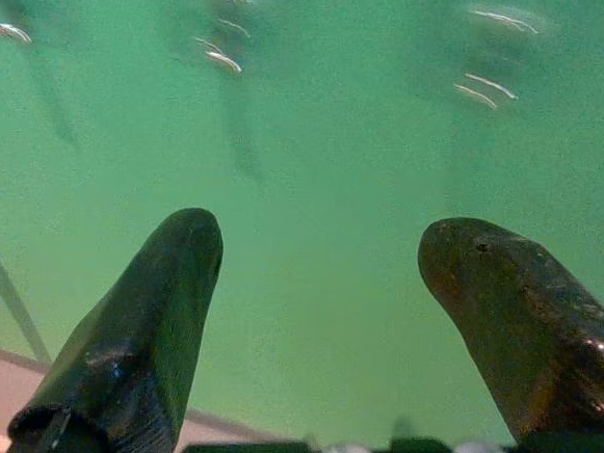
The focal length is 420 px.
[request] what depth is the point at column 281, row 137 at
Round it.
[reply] 17 cm
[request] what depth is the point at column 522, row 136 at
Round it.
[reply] 14 cm
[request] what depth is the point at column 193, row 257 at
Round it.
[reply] 8 cm
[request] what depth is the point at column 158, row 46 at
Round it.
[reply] 16 cm
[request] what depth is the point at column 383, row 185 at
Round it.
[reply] 17 cm
